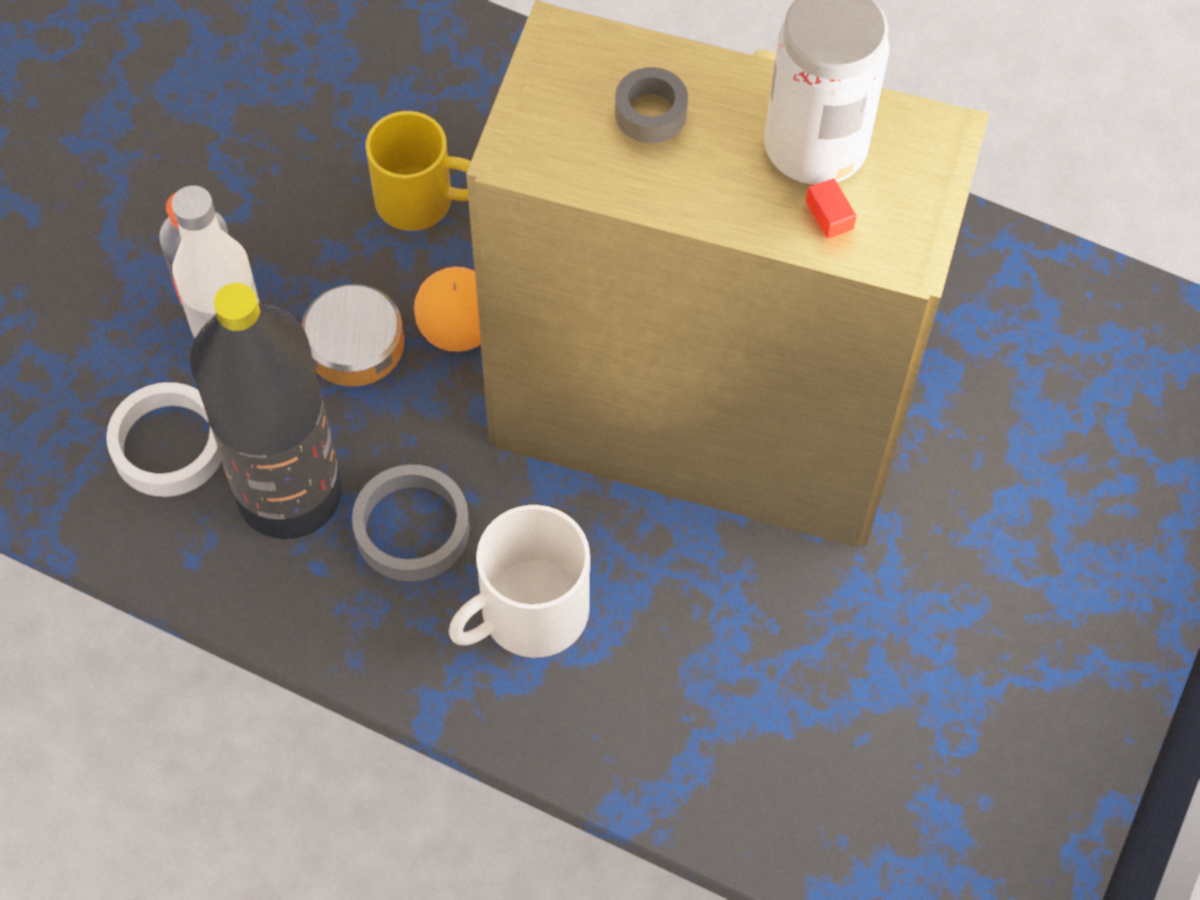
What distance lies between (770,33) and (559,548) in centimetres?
145.3

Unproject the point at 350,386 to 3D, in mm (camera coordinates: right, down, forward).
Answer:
(-212, -54, 1817)

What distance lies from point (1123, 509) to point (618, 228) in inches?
22.72

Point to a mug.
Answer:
(408, 155)

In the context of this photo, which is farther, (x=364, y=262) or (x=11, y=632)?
(x=11, y=632)

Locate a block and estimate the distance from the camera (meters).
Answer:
[831,208], 1.408 meters

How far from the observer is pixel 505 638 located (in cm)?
169.6

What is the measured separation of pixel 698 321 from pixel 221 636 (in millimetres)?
490

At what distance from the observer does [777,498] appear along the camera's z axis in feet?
5.653

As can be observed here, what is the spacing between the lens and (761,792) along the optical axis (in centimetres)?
166.6

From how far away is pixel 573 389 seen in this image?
1.662m

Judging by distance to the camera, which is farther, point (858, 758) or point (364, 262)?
point (364, 262)

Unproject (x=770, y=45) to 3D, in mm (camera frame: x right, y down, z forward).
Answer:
(237, -561, 2972)

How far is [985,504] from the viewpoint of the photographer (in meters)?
1.778

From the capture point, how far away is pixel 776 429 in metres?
1.620

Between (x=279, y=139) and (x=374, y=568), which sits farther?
(x=279, y=139)

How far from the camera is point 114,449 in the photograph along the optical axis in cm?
176.7

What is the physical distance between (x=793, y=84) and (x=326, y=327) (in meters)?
0.592

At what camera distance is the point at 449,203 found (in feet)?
6.231
